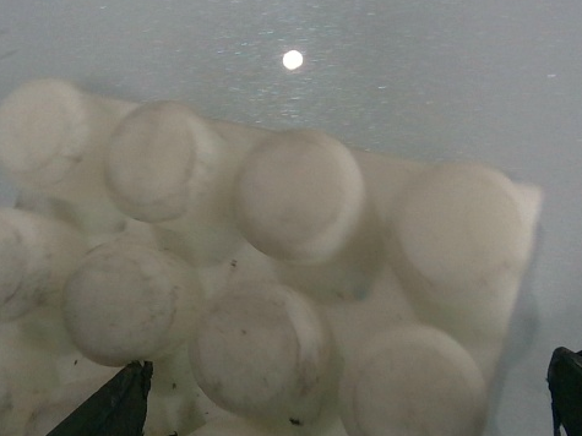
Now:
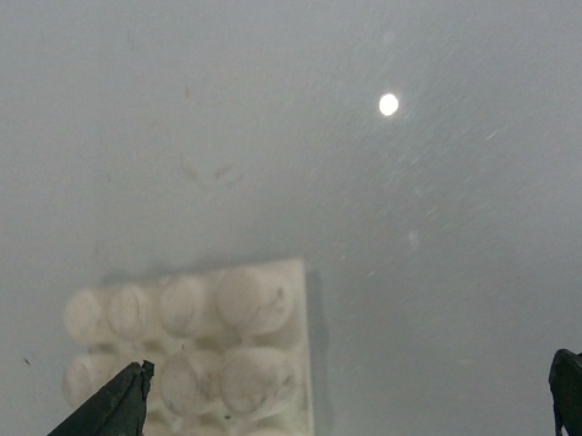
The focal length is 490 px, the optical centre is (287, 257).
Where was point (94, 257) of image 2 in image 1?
out of view
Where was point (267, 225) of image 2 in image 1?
hidden
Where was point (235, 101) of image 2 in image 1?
out of view
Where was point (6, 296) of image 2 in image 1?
out of view
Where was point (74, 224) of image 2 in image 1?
out of view
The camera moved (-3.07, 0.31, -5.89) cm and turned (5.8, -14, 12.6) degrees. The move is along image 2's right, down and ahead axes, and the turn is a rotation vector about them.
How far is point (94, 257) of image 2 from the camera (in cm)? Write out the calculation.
Match in image 1: out of view, so can't triangulate
Depth ~ 27.8 cm
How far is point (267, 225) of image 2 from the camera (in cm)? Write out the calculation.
Match in image 1: hidden, so can't triangulate
Depth ~ 22.2 cm
